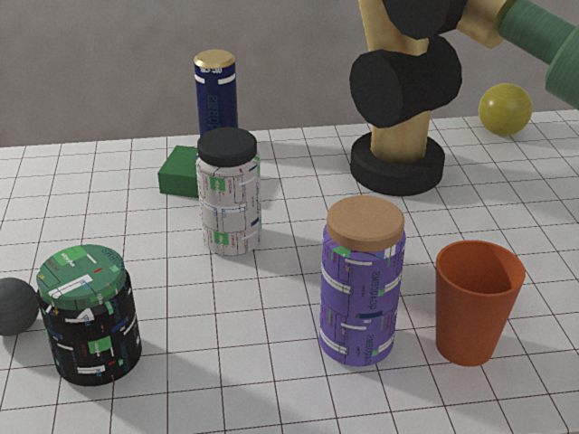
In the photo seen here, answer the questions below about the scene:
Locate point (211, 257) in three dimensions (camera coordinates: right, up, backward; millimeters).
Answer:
(-87, -45, -805)

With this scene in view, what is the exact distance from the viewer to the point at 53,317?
603mm

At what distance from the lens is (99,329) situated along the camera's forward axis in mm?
611

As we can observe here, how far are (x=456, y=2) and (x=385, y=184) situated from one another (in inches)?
11.26

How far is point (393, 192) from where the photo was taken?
0.90m

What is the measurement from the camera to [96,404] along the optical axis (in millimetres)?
638

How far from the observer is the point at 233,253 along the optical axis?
2.616ft

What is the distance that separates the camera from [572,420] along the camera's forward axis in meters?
0.62

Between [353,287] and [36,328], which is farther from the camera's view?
[36,328]

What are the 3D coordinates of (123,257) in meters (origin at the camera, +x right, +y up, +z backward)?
(-0.185, -0.045, -0.805)

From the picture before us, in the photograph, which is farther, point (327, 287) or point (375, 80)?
point (375, 80)

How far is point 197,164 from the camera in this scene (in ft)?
2.47

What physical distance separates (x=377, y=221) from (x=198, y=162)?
233 millimetres

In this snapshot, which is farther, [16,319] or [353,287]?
[16,319]

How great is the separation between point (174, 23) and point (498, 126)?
0.60 m

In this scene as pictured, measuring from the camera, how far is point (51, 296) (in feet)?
1.95

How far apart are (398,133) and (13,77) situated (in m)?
0.76

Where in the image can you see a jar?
(89, 315)
